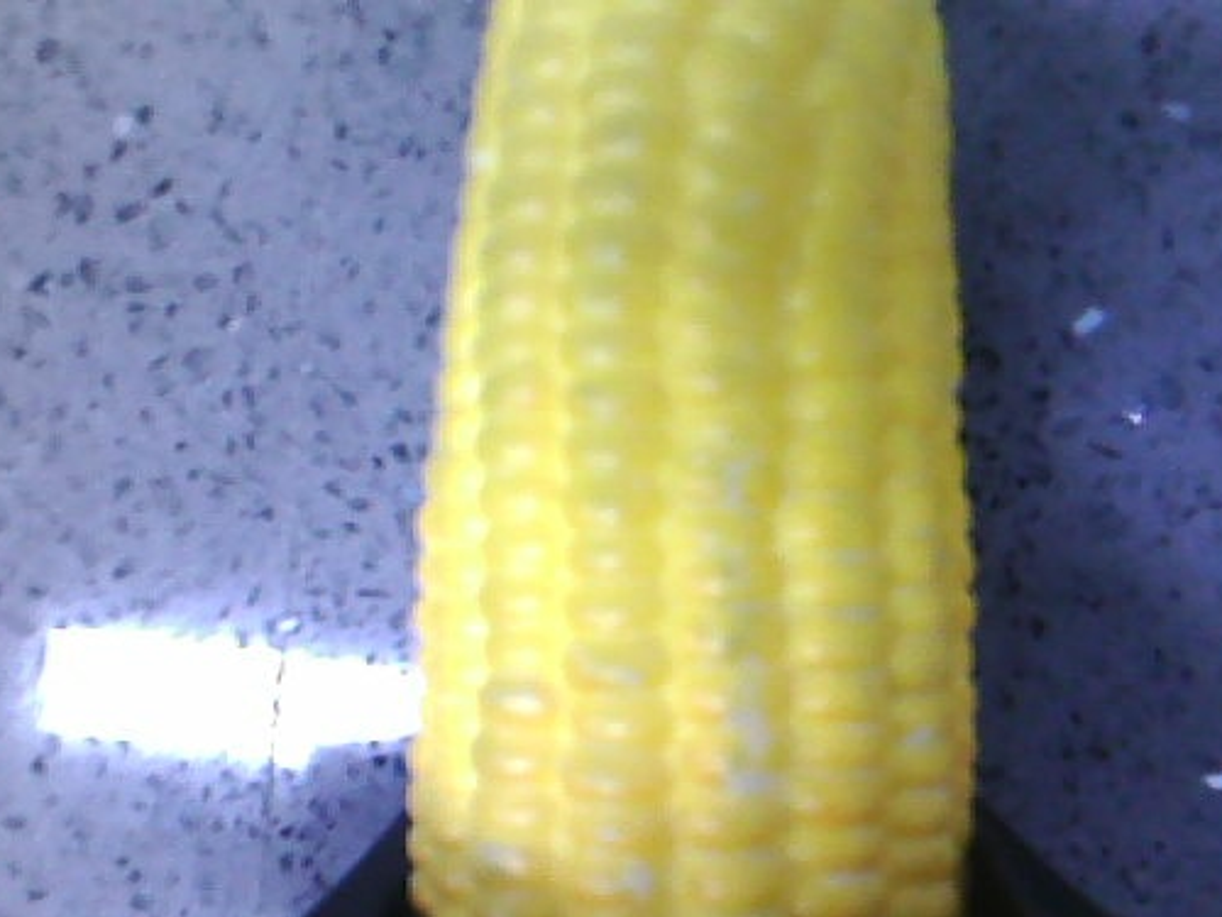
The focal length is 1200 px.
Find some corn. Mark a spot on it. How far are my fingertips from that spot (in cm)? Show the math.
Where the fingertips would meet: pixel (695, 889), depth: about 11.7 cm
Corn: pixel (690, 759), depth: about 8.1 cm
Forward = object depth - fingertip depth = 8.1 - 11.7 = -3.6 cm
Right of the fingertips: about -0.1 cm
Down from the fingertips: about -1.8 cm
Total distance = sqrt(forward^2 + right^2 + down^2) = sqrt((-3.6)^2 + (-0.1)^2 + (-1.8)^2) = 4.0 cm
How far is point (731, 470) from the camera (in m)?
0.083
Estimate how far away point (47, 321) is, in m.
0.143
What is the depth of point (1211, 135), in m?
0.138
